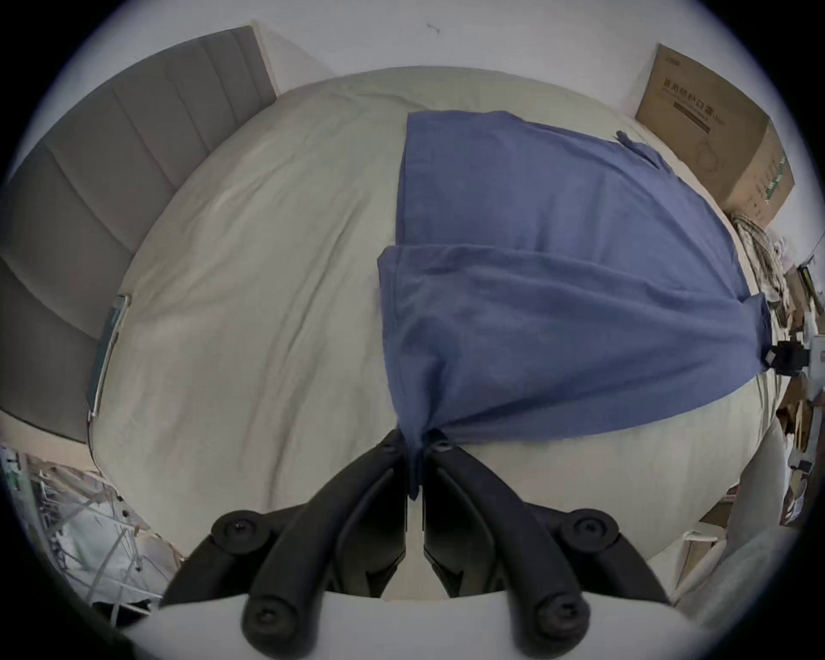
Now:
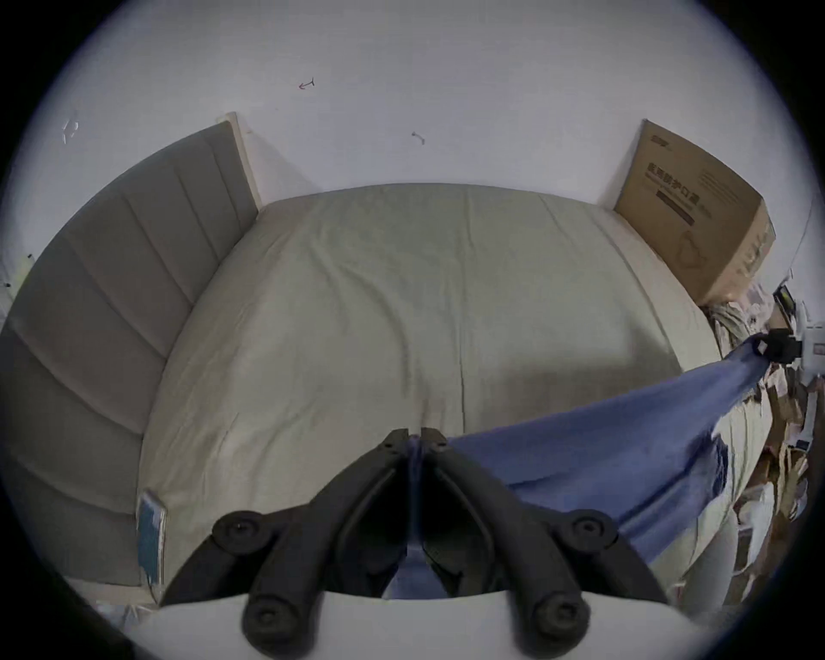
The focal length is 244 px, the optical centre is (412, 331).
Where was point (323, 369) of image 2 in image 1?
[339, 130]
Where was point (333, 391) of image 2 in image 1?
[348, 137]
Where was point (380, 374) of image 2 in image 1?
[398, 125]
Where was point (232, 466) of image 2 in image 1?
[217, 216]
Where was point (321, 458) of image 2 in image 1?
[324, 173]
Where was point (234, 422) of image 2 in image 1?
[234, 185]
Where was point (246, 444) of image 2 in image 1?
[241, 192]
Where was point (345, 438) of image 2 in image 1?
[355, 156]
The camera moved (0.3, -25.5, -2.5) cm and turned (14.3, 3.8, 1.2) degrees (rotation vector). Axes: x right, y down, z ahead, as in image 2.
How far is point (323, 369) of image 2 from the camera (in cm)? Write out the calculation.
In image 1: (339, 130)
Lens distortion: too large to triangulate
Depth ≈ 32.6 cm
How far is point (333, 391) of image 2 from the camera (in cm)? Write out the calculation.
In image 1: (348, 137)
Lens distortion: too large to triangulate
Depth ≈ 30.7 cm
